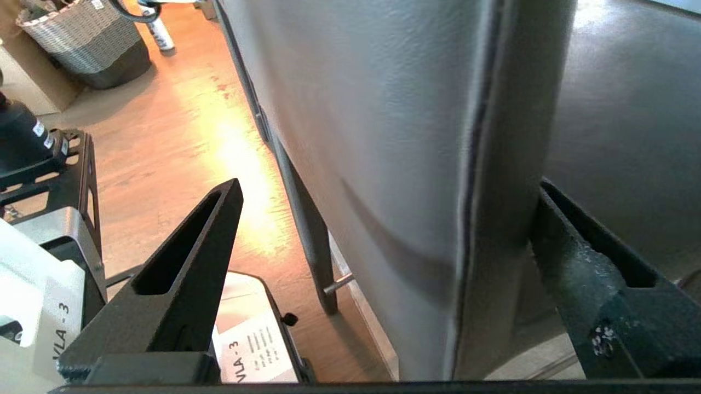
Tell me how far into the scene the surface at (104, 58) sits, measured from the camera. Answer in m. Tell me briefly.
About 1.50 m.

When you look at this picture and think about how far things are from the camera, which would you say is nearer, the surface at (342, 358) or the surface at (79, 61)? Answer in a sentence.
It's the surface at (342, 358).

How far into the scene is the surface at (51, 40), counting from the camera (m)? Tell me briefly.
1.38 m, roughly.

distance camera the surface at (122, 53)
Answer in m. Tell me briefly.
1.56 m from the camera.

